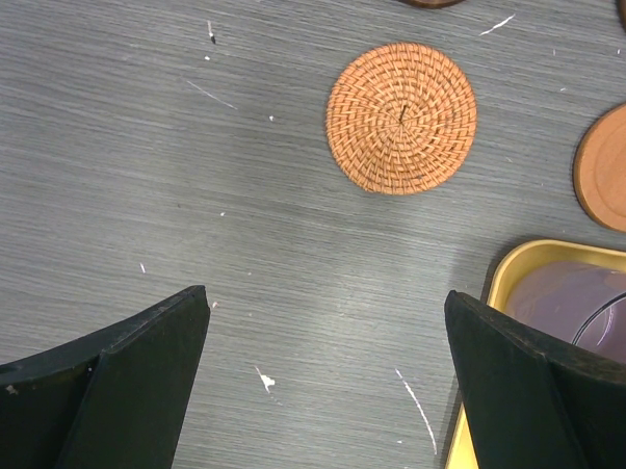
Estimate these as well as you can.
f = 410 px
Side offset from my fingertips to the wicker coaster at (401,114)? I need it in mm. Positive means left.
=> -47
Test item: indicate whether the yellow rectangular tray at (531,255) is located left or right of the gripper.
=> right
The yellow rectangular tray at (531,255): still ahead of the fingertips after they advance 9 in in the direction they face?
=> No
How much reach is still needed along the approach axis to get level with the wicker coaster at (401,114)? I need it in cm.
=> 15.7
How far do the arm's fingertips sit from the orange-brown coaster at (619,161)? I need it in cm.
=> 24.5
